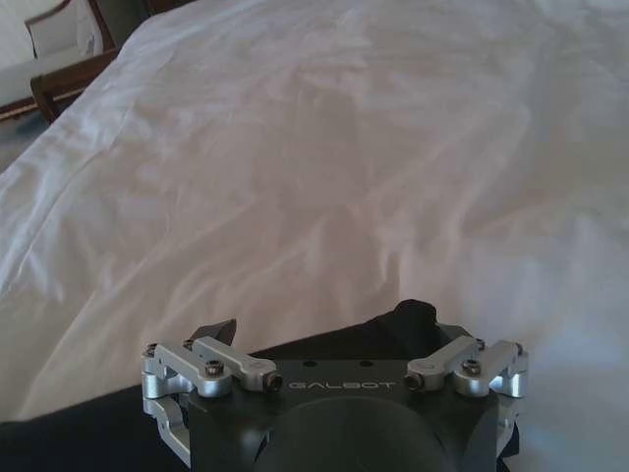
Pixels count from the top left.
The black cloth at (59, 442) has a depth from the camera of 24.0 centimetres.
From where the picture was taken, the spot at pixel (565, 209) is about 26.6 centimetres away.
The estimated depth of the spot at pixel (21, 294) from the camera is 39.0 centimetres.
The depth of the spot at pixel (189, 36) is 92.5 centimetres.
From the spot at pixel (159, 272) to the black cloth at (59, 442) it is 15.2 centimetres.
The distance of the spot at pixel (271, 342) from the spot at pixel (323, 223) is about 12.4 centimetres.
